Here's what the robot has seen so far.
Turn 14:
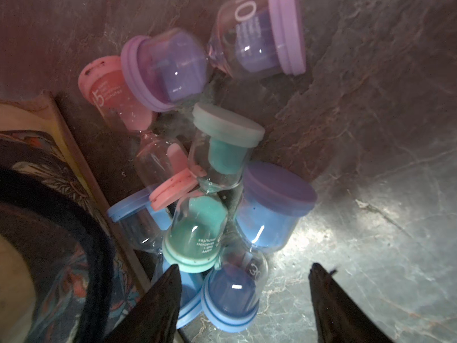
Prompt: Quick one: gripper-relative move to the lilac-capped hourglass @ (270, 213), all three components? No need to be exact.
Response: right: 1 inch, up: 1 inch, forward: 1 inch

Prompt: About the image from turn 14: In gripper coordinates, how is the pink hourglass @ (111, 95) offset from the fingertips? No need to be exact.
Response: left: 4 inches, up: 3 inches, forward: 3 inches

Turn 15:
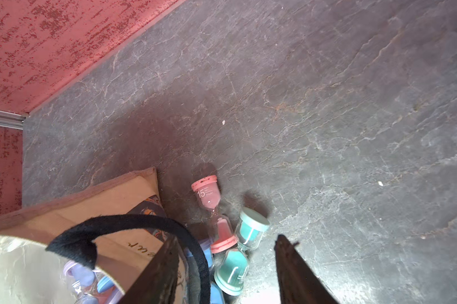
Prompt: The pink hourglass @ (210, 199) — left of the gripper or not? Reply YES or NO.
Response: YES

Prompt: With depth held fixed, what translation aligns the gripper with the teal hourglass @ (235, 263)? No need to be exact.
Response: right: 1 inch, down: 7 inches

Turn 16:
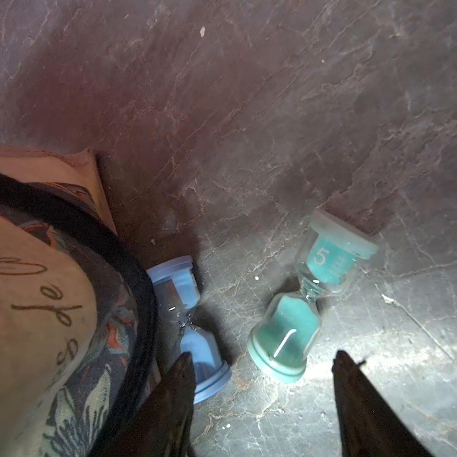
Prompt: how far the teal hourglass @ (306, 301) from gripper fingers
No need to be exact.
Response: 3 inches

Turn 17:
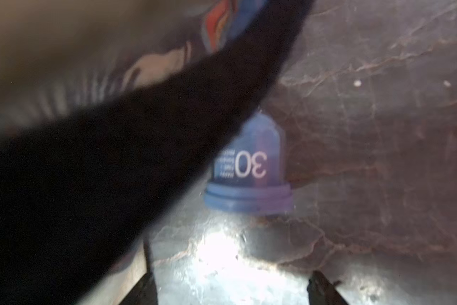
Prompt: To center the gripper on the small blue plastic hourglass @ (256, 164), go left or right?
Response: right

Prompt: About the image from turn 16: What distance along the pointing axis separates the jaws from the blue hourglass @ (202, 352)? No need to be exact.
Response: 3 inches

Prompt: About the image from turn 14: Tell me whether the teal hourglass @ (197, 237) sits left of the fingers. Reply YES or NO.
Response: YES

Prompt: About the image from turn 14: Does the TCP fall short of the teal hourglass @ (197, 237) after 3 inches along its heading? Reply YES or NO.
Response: NO

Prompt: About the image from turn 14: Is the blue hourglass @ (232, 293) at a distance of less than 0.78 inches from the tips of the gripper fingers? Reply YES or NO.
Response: NO

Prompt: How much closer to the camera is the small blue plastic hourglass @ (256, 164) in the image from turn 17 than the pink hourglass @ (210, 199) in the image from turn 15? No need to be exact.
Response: 7 inches

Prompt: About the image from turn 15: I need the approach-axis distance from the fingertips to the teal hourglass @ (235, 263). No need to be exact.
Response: 4 inches

